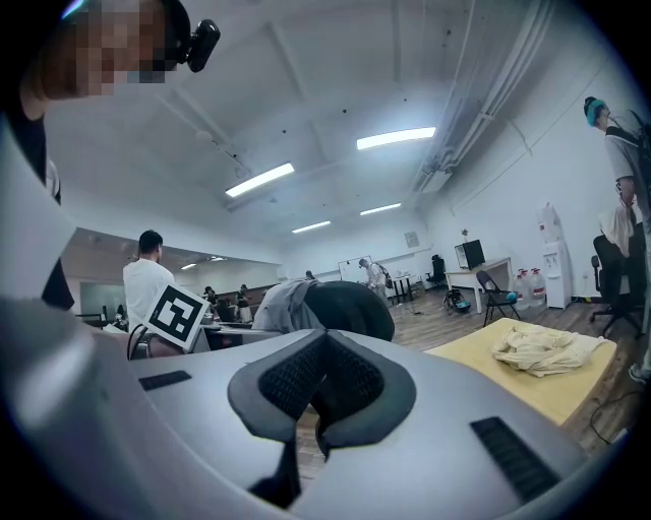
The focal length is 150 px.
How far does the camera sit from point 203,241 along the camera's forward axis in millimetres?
2921

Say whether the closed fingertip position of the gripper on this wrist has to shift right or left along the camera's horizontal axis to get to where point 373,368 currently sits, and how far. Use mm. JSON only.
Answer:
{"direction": "right", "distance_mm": 29}

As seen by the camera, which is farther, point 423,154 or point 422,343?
point 423,154

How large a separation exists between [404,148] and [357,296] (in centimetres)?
371.1

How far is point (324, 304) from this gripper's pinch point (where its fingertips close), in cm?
17.8

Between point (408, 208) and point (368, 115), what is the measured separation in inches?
139.95

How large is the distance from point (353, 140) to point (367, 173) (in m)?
1.006

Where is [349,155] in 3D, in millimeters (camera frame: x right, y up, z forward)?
(470, 2148, 2928)

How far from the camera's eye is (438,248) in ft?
13.637

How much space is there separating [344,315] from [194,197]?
4.057 metres

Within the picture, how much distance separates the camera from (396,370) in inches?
2.25

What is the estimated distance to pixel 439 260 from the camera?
4.184m

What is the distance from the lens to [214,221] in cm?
320.2

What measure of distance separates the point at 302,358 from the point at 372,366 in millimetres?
39

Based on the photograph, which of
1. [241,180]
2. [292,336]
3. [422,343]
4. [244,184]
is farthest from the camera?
[241,180]

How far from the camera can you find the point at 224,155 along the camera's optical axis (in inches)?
86.89

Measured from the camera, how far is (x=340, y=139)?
2.512 metres

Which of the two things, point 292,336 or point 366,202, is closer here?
point 292,336

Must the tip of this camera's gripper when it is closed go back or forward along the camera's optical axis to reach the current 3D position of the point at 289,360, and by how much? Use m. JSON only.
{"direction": "back", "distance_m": 0.037}

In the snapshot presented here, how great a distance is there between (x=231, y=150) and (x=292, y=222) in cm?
305.6

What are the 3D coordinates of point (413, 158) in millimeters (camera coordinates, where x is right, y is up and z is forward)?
(2002, 2271, 2955)

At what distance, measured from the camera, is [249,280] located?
15.538 ft

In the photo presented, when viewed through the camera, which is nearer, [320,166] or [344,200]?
[320,166]

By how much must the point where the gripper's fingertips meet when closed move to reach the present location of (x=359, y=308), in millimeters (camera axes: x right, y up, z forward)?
(70, -49, 183)

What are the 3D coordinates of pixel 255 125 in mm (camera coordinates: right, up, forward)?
(-1157, 2126, 1910)

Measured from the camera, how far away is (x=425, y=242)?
4638 mm

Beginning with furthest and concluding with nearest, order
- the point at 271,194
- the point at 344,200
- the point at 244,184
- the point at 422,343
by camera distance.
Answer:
the point at 344,200, the point at 271,194, the point at 244,184, the point at 422,343
